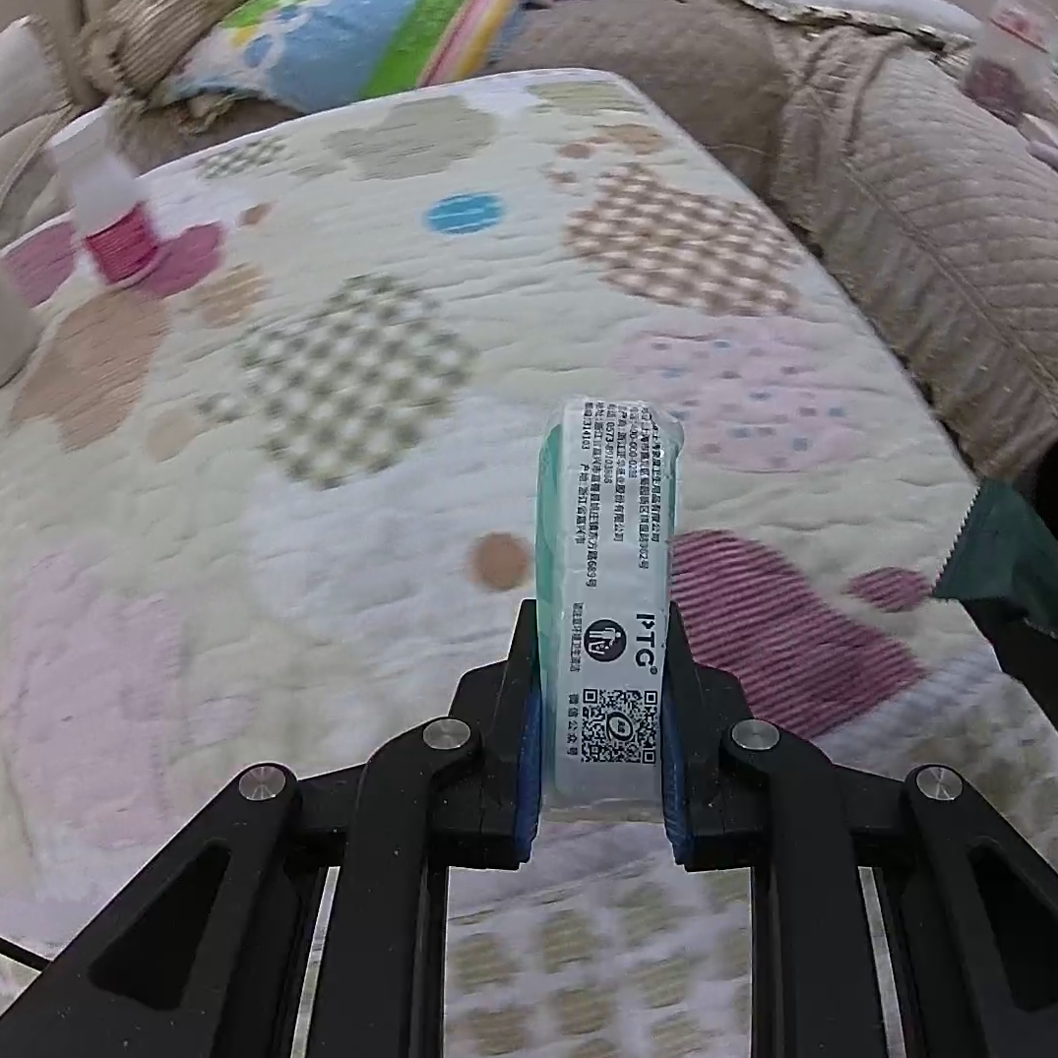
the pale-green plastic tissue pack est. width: 2cm
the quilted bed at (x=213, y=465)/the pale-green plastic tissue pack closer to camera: the pale-green plastic tissue pack
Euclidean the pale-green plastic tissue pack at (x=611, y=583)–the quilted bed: 20cm
